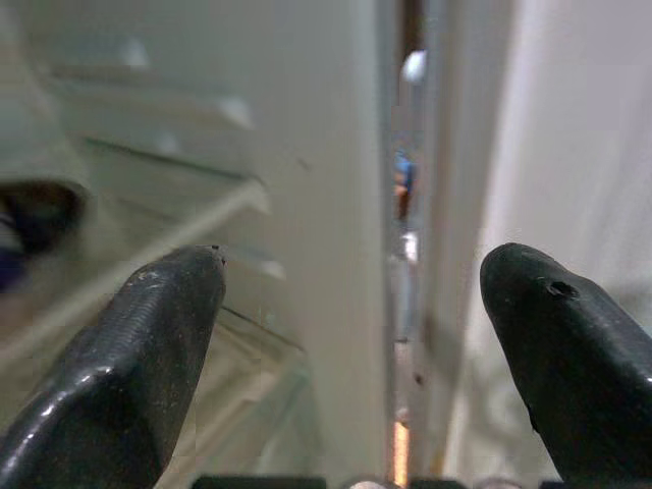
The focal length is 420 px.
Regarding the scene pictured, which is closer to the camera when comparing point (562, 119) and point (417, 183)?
point (562, 119)

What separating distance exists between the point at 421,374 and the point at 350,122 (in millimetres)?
192

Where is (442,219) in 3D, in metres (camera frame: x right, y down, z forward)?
(0.057, -0.014, 0.210)

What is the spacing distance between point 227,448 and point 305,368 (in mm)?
93

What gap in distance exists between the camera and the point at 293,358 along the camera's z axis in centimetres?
37.9

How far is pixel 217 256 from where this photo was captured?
101 mm

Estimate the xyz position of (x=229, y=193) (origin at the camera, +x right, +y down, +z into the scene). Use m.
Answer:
(-0.072, -0.038, 0.287)

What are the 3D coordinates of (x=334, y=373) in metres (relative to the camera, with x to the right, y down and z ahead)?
(0.002, 0.111, 0.360)

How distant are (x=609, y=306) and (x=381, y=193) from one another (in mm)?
164

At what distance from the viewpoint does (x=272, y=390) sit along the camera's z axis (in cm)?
36.8

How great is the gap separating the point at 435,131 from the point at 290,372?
0.277m

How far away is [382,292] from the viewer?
27.3 cm

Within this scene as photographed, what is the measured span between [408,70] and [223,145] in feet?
0.441

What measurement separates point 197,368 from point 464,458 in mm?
301

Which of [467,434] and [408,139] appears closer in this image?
[408,139]

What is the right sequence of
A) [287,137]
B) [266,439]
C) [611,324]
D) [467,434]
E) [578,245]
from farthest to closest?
[266,439] → [467,434] → [287,137] → [578,245] → [611,324]

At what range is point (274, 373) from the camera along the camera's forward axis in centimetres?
37.0

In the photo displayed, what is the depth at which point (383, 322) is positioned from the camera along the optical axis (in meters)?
0.289

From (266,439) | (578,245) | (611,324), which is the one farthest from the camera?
(266,439)

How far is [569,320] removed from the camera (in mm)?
68

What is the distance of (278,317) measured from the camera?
1.154 feet

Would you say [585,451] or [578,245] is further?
[578,245]

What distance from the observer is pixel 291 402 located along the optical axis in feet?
1.355
